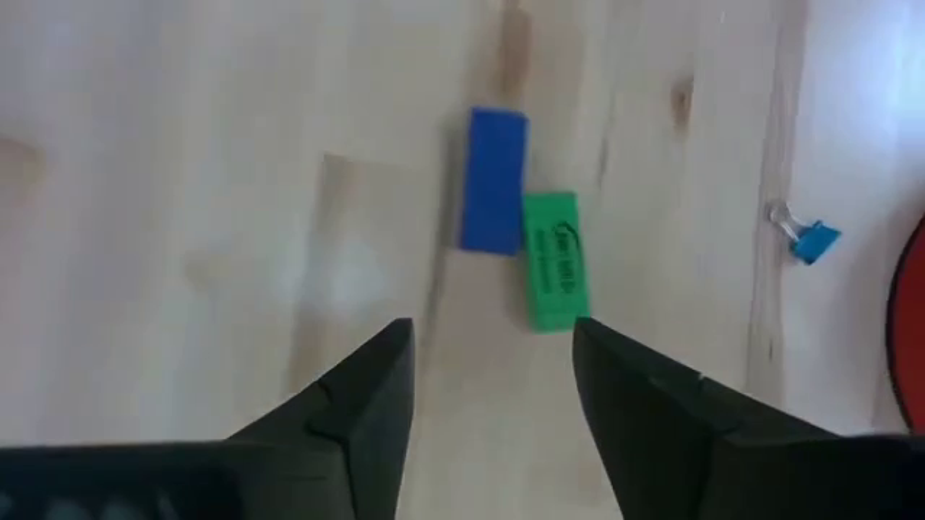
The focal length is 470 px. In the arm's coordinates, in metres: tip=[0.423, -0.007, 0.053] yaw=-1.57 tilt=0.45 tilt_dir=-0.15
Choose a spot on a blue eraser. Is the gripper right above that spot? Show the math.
Blue eraser: pixel (495, 182)
Going straight down, the gripper lands at: (477, 322)
Error right in the picture ≈ 0.005 m
Error up in the picture ≈ 0.048 m
Picture right, in the arm's axes = (cos(yaw), sin(yaw)) = (cos(-1.57), sin(-1.57)) = (0.001, -1.000)
Picture up, in the arm's axes = (-sin(yaw), cos(yaw)) = (1.000, 0.001)
Move = error right × picture right + error up × picture up = 0.005 × (0.001, -1.000) + 0.048 × (1.000, 0.001) = (0.048, -0.005) m
New position = tip + move = (0.423, -0.007) + (0.048, -0.005) = (0.471, -0.012) m
Distance to move = √(0.048² + (-0.005)²) = 0.048 m
Lined up (within 0.02 m)? 0.048 ≥ 0.02, so no
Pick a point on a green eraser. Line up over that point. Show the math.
Green eraser: pixel (552, 260)
Going straight down, the gripper lands at: (477, 322)
Error right in the picture ≈ 0.026 m
Error up in the picture ≈ 0.021 m
Picture right, in the arm's axes = (cos(yaw), sin(yaw)) = (cos(-1.57), sin(-1.57)) = (0.001, -1.000)
Picture up, in the arm's axes = (-sin(yaw), cos(yaw)) = (1.000, 0.001)
Move = error right × picture right + error up × picture up = 0.026 × (0.001, -1.000) + 0.021 × (1.000, 0.001) = (0.021, -0.026) m
New position = tip + move = (0.423, -0.007) + (0.021, -0.026) = (0.444, -0.033) m
Distance to move = √(0.021² + (-0.026)²) = 0.033 m
Already lined up (within 0.02 m)? 0.033 ≥ 0.02, so no
